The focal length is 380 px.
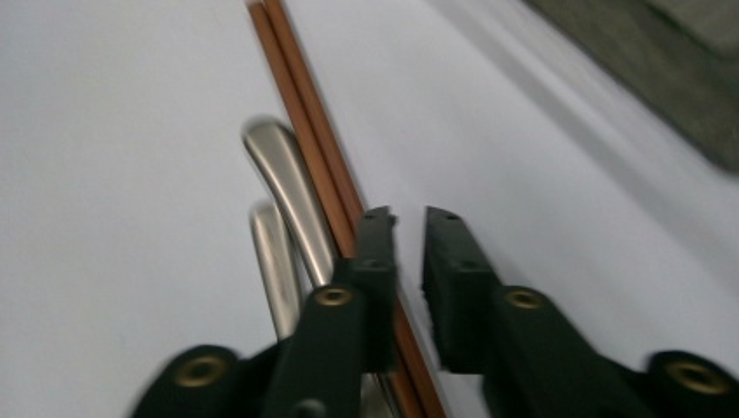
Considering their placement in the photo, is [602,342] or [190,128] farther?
[190,128]

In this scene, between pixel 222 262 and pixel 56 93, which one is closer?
pixel 222 262

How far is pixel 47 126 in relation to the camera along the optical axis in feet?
0.542

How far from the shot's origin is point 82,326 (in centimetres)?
13.4

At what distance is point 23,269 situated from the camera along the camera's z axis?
0.144m

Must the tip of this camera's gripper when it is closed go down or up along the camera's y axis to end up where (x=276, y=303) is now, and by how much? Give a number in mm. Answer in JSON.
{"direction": "down", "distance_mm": 25}

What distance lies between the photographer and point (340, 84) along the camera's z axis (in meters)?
0.158

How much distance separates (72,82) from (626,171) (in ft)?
0.771

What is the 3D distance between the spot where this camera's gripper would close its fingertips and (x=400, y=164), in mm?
39

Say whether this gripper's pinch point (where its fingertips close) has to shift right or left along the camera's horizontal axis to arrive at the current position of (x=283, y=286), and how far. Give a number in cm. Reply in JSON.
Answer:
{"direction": "left", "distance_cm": 3.8}

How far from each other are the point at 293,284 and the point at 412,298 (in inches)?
1.70

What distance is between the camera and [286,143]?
5.79 inches

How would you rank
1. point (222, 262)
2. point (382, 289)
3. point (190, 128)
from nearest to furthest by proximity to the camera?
point (382, 289) → point (222, 262) → point (190, 128)

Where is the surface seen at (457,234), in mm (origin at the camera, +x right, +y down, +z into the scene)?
(20, 6, 88)

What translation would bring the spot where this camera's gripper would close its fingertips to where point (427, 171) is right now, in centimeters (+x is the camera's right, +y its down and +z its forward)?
(1.3, -2.0, 2.9)

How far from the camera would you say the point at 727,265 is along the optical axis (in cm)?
12.0

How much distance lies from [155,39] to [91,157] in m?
0.063

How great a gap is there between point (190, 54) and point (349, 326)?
0.528 ft

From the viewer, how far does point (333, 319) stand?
0.063 meters

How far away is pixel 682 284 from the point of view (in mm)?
120

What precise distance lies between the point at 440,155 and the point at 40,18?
8.23 inches

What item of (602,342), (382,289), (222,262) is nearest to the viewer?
(382,289)

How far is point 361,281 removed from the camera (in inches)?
2.93

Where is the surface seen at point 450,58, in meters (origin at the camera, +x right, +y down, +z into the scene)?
(0.034, -0.063, 0.157)

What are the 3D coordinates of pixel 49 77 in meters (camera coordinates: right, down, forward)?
(-0.148, -0.061, 0.174)

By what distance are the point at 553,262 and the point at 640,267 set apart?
1.08 inches
